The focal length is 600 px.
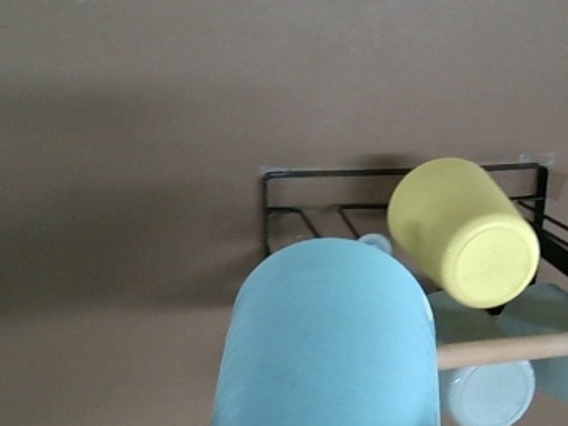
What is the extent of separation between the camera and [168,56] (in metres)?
0.42

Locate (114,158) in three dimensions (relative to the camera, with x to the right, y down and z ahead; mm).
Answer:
(-116, -37, 436)

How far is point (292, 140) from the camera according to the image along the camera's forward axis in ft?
1.47

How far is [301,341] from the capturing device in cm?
15.1

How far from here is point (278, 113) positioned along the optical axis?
17.31 inches

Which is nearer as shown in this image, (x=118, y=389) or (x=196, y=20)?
(x=196, y=20)

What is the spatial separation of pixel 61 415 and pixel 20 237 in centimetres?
14.9

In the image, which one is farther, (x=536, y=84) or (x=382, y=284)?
(x=536, y=84)

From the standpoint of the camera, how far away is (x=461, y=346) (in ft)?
1.04

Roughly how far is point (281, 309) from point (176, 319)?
1.067 feet

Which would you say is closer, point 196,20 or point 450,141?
point 196,20

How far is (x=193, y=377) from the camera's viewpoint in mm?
495

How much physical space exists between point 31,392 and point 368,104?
0.34 meters

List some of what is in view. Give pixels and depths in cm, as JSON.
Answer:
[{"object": "light blue cup", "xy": [320, 422], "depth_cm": 12.6}]

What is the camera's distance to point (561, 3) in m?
0.44

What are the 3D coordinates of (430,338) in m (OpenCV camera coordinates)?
(0.043, 0.037, 0.172)

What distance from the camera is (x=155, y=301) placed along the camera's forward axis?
1.546 ft

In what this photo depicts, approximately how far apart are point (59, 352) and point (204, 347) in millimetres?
106
